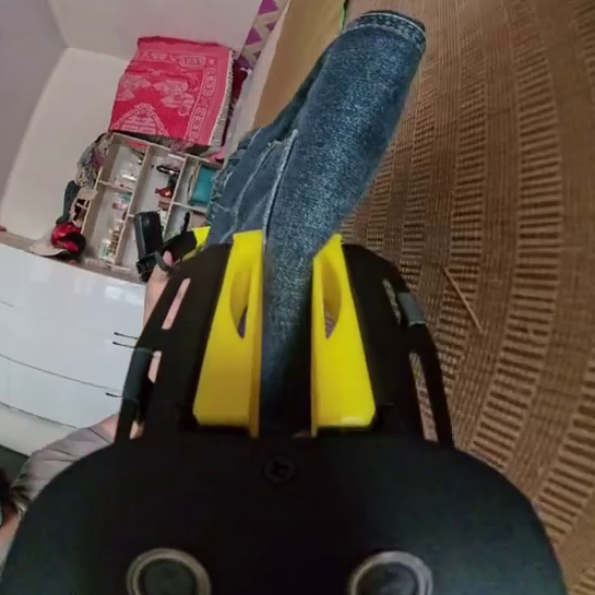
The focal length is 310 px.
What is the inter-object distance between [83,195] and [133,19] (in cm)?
259.9

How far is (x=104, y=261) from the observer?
12.889 ft

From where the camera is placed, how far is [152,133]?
3415mm

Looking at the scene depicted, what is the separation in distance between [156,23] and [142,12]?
263 mm

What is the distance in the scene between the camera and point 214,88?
3358 mm

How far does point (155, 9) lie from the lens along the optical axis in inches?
97.88

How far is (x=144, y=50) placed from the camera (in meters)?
3.071

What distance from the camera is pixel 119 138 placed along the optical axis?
11.635ft

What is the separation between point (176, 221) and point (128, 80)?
7.172 ft

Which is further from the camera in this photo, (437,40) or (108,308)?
(108,308)

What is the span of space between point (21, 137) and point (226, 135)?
3.525m

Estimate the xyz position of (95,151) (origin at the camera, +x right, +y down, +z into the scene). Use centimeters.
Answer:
(-285.8, -191.9, 344.0)

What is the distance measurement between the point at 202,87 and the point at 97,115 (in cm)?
191.0

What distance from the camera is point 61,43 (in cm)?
297.1

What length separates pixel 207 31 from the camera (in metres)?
2.887

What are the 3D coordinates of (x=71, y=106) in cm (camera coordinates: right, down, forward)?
(-365.2, -284.6, 347.6)

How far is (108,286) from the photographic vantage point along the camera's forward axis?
3421mm

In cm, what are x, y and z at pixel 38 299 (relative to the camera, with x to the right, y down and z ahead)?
(-327.0, 19.3, 315.3)

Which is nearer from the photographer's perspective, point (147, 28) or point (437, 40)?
point (437, 40)

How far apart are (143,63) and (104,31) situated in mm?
1041
